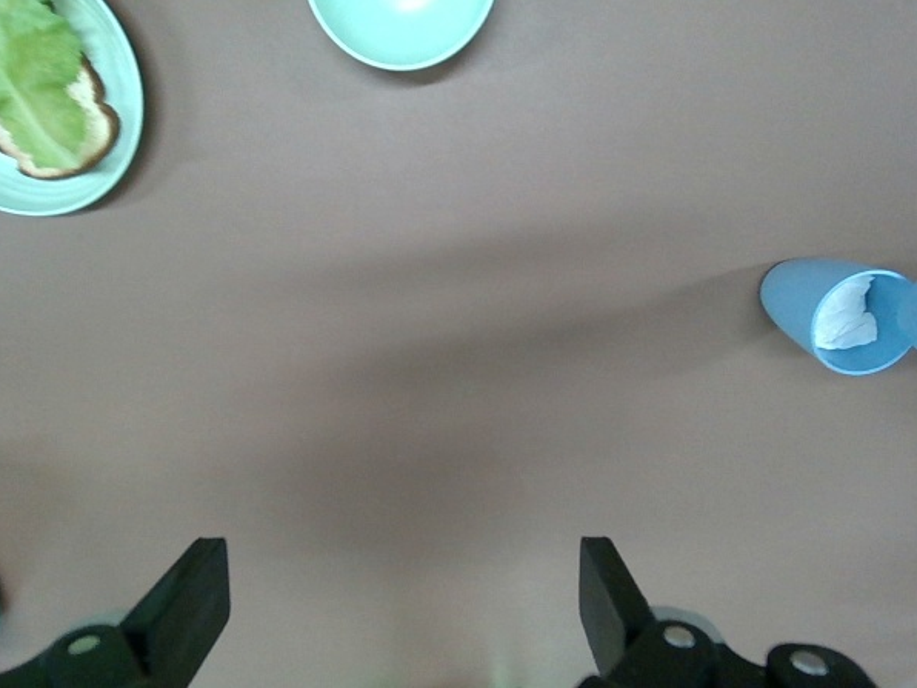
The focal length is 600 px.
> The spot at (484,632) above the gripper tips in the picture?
No.
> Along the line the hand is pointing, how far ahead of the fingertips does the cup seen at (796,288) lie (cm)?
About 30.5 centimeters.
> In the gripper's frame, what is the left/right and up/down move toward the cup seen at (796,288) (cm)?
Move the gripper 28.5 centimeters right and 6.4 centimeters up.
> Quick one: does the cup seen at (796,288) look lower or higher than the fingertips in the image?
The cup seen at (796,288) is higher in the image.
